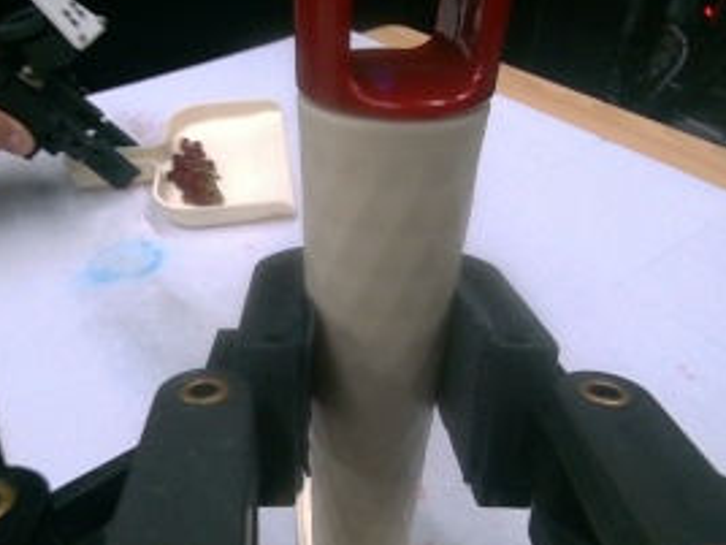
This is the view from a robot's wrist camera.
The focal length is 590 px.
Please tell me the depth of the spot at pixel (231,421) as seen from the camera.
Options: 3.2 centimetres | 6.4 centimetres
6.4 centimetres

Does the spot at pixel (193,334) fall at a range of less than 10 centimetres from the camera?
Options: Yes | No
No

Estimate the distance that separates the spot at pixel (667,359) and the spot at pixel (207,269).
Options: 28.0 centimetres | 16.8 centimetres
28.0 centimetres

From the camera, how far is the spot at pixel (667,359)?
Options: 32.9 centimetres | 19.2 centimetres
32.9 centimetres

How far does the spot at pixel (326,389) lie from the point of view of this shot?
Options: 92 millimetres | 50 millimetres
92 millimetres

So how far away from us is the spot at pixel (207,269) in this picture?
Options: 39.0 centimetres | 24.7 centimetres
39.0 centimetres

